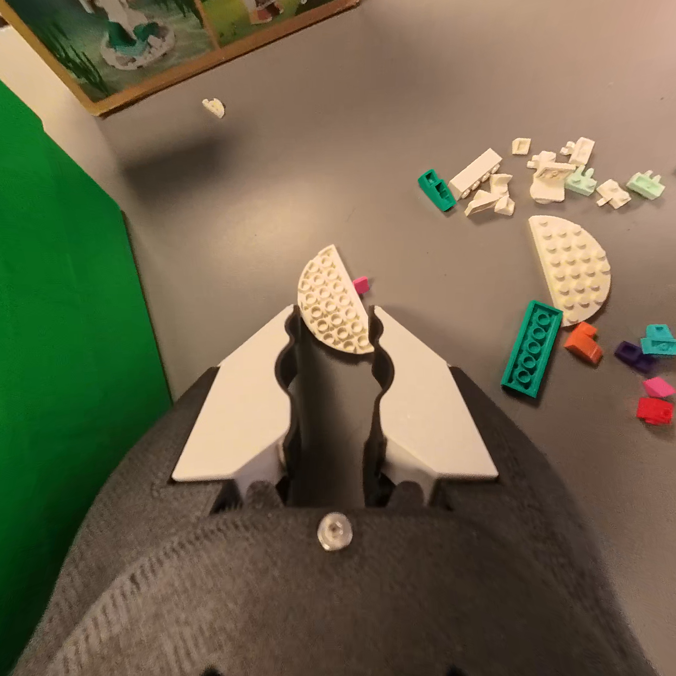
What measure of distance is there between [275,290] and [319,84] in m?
0.14

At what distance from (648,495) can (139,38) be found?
35.6 centimetres

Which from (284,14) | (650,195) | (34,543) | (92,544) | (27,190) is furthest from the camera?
(284,14)

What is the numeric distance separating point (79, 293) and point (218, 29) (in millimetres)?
185

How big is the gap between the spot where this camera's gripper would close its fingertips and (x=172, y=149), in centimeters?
15.0

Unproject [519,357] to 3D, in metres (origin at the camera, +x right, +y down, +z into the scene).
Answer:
(0.093, 0.010, 0.145)

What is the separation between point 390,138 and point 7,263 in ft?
0.62

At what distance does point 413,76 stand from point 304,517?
248 mm

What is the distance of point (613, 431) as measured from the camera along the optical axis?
140 millimetres

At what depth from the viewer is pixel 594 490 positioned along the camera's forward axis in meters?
0.14

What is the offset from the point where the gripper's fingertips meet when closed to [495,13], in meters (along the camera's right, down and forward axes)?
(0.106, -0.203, 0.038)

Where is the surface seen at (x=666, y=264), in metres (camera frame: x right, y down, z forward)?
(0.179, -0.040, 0.154)

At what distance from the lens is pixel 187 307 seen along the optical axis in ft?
0.52

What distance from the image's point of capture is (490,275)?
157mm

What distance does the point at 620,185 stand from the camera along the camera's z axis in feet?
0.54

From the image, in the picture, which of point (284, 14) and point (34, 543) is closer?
point (34, 543)

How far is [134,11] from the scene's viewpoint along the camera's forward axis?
0.15m

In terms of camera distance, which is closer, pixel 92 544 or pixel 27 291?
pixel 92 544

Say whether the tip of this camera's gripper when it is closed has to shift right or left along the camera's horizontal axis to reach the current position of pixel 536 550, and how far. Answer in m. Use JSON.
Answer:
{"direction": "right", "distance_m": 0.036}

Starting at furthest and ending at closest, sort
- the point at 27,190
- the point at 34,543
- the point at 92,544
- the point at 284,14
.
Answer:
the point at 284,14
the point at 27,190
the point at 34,543
the point at 92,544

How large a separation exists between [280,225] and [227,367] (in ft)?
0.35

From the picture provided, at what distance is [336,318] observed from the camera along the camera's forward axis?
152 mm

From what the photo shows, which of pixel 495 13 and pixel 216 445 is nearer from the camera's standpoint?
pixel 216 445

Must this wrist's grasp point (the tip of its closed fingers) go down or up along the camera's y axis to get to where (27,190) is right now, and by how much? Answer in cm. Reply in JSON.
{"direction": "up", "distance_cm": 3.6}

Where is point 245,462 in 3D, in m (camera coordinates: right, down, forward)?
(-0.021, 0.028, 0.065)

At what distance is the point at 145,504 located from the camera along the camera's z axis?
0.188 feet

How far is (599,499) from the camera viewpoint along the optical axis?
0.13m
